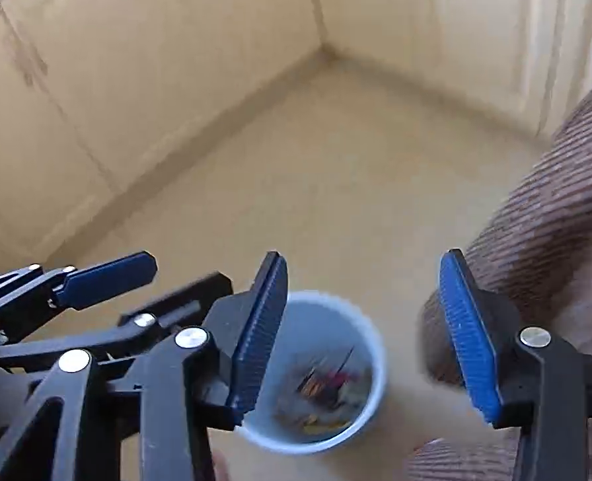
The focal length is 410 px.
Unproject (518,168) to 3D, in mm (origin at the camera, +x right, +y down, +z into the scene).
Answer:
(565, -170, 922)

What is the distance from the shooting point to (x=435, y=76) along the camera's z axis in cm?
100.9

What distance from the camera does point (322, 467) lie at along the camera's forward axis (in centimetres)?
69.5

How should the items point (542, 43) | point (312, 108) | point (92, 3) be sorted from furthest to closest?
point (312, 108)
point (92, 3)
point (542, 43)

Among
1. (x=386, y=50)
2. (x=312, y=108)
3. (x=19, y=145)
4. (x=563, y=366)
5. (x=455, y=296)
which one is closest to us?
(x=563, y=366)

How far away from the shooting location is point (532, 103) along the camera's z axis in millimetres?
811

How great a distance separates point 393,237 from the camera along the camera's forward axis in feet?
3.039

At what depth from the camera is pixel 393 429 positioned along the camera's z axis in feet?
2.295

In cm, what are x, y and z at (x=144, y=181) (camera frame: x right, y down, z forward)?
(-46.0, -15.9, 116.6)

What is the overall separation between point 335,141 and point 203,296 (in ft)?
3.434

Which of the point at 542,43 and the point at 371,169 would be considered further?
the point at 371,169

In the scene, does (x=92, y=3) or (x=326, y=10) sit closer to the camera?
(x=92, y=3)

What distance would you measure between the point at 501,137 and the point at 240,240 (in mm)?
752

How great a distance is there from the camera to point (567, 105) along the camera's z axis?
0.730m

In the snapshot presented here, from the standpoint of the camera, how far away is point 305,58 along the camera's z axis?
4.248 ft

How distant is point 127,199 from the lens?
3.808 ft

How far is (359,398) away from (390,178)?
565 millimetres

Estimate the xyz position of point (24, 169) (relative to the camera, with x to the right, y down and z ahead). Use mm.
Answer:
(-721, -139, 891)

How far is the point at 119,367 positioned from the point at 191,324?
0.214ft

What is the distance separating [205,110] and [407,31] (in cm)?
63.3

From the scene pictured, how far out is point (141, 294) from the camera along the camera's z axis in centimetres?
102.2

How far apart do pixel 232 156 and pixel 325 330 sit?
0.718 m

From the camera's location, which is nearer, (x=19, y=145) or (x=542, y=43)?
(x=542, y=43)
